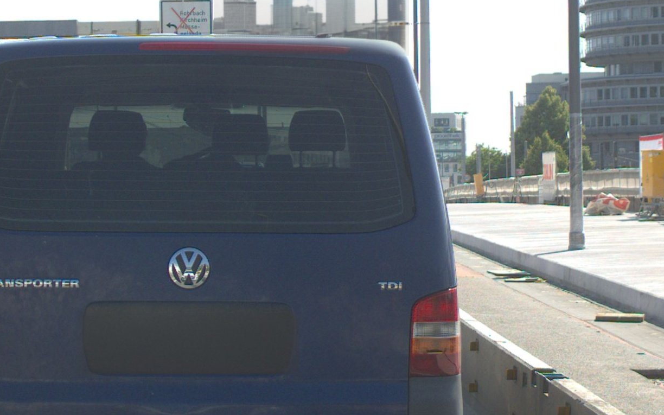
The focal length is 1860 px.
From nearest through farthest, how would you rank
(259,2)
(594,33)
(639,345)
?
1. (639,345)
2. (594,33)
3. (259,2)

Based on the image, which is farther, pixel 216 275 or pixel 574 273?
pixel 574 273

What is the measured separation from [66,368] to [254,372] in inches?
23.2

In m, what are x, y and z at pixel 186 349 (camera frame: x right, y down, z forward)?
(-0.45, 0.44, 5.74)

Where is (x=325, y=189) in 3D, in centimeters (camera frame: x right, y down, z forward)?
(-2, -6, 581)

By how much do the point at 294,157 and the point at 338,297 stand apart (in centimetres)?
46

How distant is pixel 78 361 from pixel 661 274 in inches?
678

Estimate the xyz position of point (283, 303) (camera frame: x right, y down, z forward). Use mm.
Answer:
(-150, 295, 5761)

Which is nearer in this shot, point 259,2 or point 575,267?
point 575,267

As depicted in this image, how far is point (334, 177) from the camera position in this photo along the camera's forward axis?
5824 mm

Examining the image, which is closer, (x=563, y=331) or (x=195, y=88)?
(x=195, y=88)

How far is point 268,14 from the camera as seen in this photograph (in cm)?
7663

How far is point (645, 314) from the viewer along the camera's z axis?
19.4m

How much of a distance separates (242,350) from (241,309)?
5.0 inches

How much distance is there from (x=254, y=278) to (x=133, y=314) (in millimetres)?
392

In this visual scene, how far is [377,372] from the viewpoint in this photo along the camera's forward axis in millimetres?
5787

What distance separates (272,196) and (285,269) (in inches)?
9.3

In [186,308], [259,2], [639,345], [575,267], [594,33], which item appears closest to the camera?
[186,308]

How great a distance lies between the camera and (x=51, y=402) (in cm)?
573

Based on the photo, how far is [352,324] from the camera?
582 cm

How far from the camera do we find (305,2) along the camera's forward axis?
7664 cm

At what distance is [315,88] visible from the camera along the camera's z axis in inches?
231

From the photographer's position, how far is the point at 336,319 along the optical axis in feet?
19.1
